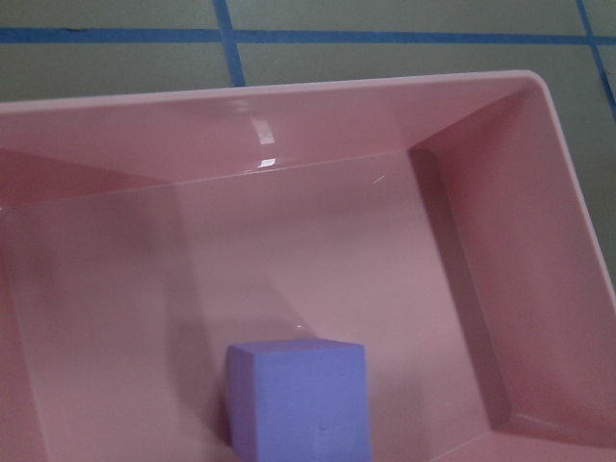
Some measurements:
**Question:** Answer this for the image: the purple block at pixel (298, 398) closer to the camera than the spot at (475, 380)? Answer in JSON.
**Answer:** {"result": true}

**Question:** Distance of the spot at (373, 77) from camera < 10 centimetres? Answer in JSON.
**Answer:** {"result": false}

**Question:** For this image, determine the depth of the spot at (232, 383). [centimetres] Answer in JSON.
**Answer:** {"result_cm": 25.9}

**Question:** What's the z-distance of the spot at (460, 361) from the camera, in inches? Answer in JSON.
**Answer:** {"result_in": 13.1}

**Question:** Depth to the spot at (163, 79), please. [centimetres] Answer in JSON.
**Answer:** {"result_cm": 29.2}

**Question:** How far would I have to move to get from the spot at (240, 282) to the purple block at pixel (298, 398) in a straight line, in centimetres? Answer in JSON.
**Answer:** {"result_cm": 9.1}

